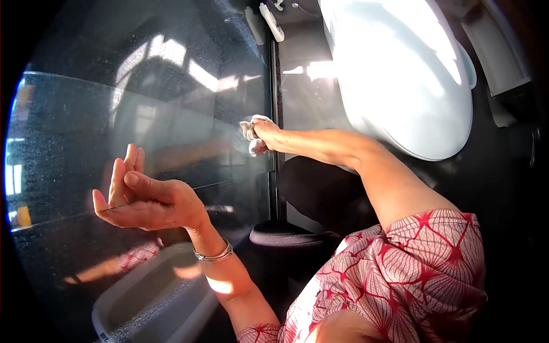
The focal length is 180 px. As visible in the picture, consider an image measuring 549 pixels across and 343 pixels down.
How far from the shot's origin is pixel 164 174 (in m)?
0.880

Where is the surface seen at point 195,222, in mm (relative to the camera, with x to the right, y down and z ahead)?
(-96, 62, 190)

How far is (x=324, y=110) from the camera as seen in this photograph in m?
0.649

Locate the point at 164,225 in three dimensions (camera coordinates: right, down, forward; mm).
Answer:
(-114, 55, 148)

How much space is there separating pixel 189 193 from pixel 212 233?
81 millimetres

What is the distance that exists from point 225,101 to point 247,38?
0.398 metres

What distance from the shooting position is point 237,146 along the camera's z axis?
77.7 centimetres

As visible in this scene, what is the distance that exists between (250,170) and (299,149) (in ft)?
1.472

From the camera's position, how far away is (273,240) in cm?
44.1

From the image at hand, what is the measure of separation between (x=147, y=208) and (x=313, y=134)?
0.293 m

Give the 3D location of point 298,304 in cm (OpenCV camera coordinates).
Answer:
(3.5, 20.4, 21.1)

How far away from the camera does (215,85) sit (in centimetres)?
72.8

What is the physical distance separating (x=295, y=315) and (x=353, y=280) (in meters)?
0.112

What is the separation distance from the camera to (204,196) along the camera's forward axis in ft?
2.883

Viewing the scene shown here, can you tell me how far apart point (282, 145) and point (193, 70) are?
52.1 cm

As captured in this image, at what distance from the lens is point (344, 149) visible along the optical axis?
10.95 inches

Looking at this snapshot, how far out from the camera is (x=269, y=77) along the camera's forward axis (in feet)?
2.218

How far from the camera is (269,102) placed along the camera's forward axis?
69.8cm
